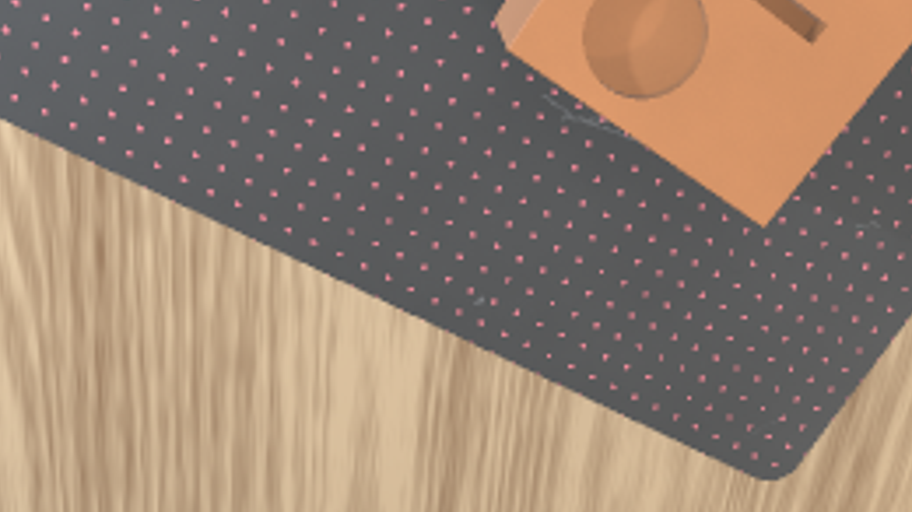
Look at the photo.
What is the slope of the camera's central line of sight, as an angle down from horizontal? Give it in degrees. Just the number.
70
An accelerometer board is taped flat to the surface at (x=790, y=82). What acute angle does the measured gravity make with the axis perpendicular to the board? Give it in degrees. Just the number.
0
